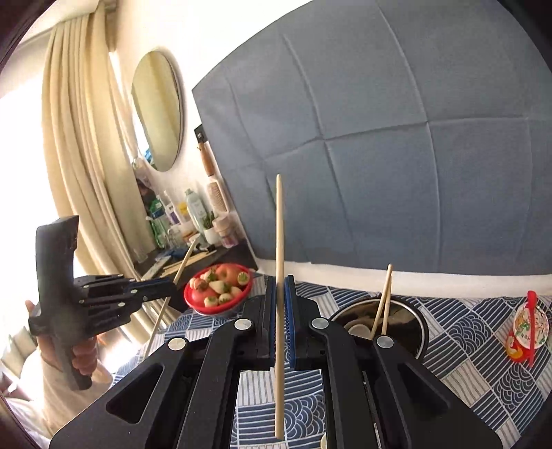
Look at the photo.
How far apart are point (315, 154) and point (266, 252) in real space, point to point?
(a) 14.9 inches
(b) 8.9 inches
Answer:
a
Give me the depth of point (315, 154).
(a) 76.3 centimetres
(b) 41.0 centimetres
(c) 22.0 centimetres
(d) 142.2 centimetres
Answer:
b
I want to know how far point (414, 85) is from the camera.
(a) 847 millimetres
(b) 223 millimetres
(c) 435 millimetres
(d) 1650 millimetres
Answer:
b
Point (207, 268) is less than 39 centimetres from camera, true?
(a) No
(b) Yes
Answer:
a
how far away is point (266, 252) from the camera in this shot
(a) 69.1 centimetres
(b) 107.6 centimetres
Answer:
a
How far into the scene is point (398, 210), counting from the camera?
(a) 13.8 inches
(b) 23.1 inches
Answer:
a
